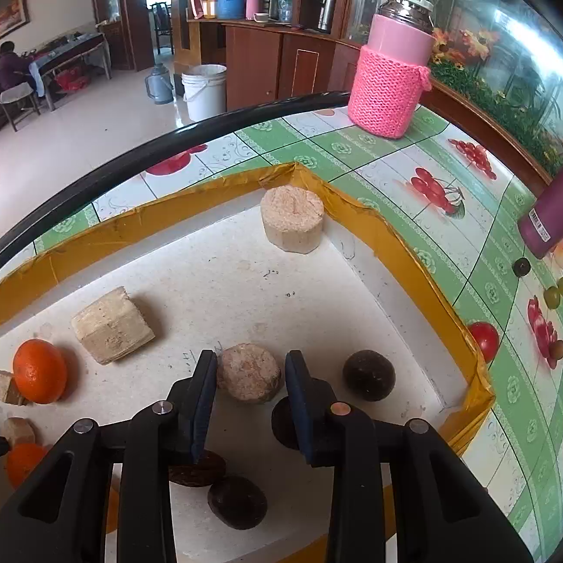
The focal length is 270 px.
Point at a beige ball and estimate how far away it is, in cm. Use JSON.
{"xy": [249, 374], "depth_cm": 11.3}
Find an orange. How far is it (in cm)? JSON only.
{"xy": [40, 372], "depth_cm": 9.7}
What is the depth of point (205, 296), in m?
0.146
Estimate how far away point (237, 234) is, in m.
0.164
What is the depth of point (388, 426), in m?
0.071
